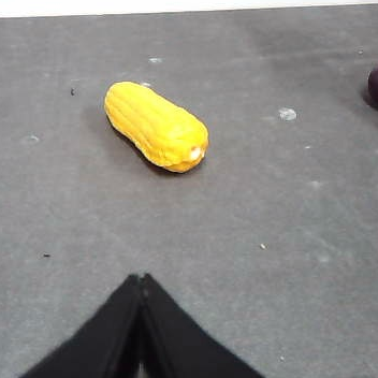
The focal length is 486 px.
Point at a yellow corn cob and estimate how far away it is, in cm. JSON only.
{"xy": [155, 126], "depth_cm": 36.1}
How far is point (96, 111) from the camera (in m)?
0.461
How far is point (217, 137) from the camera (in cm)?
41.8
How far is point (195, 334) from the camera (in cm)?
9.4
